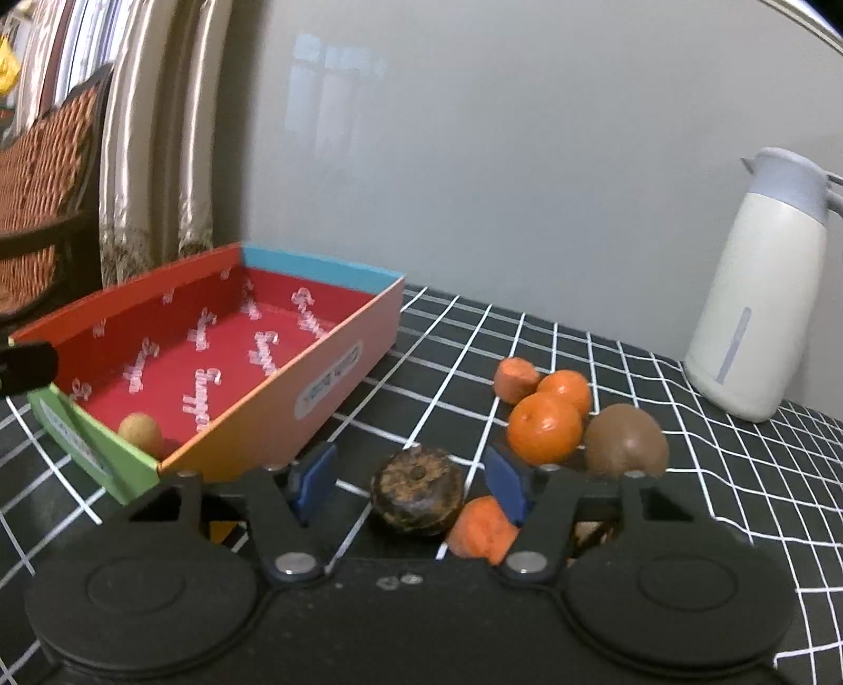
Operator: With the camera held level facing south, which way from centre lies the kiwi, west or east?
Robot: west
Operator: Suppose the small tan round fruit at <140, 431> gets towed away from the dark brown wrinkled fruit at <417, 490>. Which side of the small tan round fruit at <140, 431> is at the front, left or right?
Robot: left
Operator: Is it false that the small tan round fruit at <140, 431> sits right of the photo's centre?
Robot: yes
Operator: Taking error as where the robot ended minus where it should be, in image x increasing rightward: if it should be at the kiwi but ended at the dark brown wrinkled fruit at <417, 490>, is the error positive or negative?
Robot: negative
